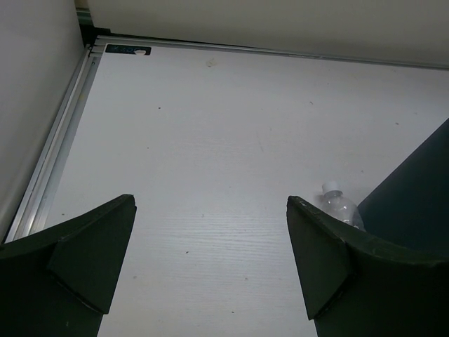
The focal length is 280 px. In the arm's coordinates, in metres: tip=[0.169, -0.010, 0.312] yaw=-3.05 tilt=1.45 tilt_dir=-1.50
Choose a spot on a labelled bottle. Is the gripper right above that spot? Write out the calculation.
Labelled bottle: pixel (335, 205)
Spot straight below the gripper: (191, 292)
Gap right in the image ≈ 0.234 m
Gap up in the image ≈ 0.134 m
Image right, in the arm's axes = (cos(yaw), sin(yaw)) = (cos(-3.05), sin(-3.05)) = (-0.996, -0.091)
Image up, in the arm's axes = (-sin(yaw), cos(yaw)) = (0.091, -0.996)
Move = gap right * image right + gap up * image up = 0.234 * (-0.996, -0.091) + 0.134 * (0.091, -0.996) = (-0.221, -0.155) m
New position = tip + move = (0.169, -0.010) + (-0.221, -0.155) = (-0.052, -0.165) m
Distance to move = sqrt((-0.221)^2 + (-0.155)^2) = 0.270 m
Lined up (within 0.02 m)? 0.270 >= 0.02, so no
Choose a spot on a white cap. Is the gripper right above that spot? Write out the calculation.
White cap: pixel (330, 186)
Spot straight below the gripper: (191, 292)
Gap right in the image ≈ 0.230 m
Gap up in the image ≈ 0.169 m
Image right, in the arm's axes = (cos(yaw), sin(yaw)) = (cos(-3.05), sin(-3.05)) = (-0.996, -0.091)
Image up, in the arm's axes = (-sin(yaw), cos(yaw)) = (0.091, -0.996)
Move = gap right * image right + gap up * image up = 0.230 * (-0.996, -0.091) + 0.169 * (0.091, -0.996) = (-0.214, -0.189) m
New position = tip + move = (0.169, -0.010) + (-0.214, -0.189) = (-0.045, -0.199) m
Distance to move = sqrt((-0.214)^2 + (-0.189)^2) = 0.286 m
Lined up (within 0.02 m)? 0.286 >= 0.02, so no
